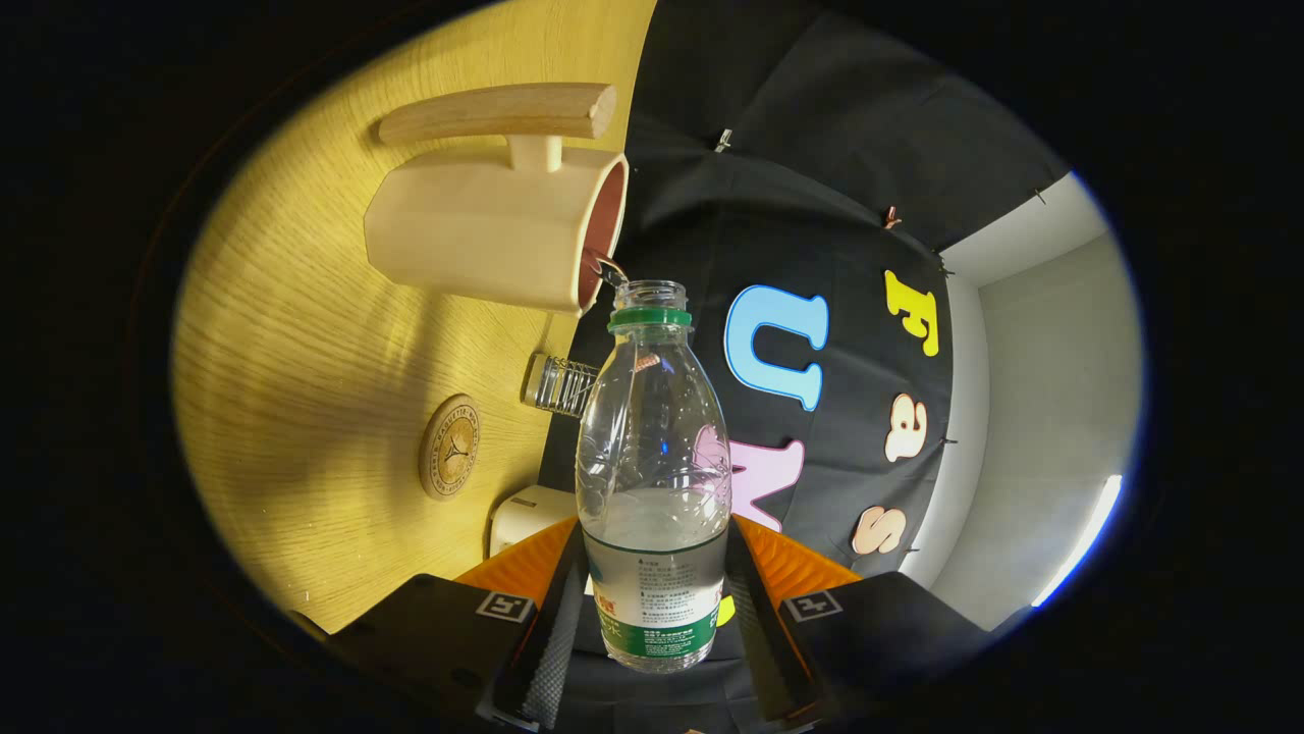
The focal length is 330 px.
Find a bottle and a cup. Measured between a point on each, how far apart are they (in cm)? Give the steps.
Bottle: pixel (652, 480), depth ≈ 10.2 cm
Cup: pixel (500, 229), depth ≈ 9.7 cm
Offset across the image ≈ 11.1 cm
Depth offset = 10.2 − 9.7 = 0.5 cm
Total distance = √(offset across the image² + depth offset²) = √(11.1² + 0.5²) = 11.1 cm
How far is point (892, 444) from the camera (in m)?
0.885
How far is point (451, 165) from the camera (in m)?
0.088
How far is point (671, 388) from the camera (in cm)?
10.9
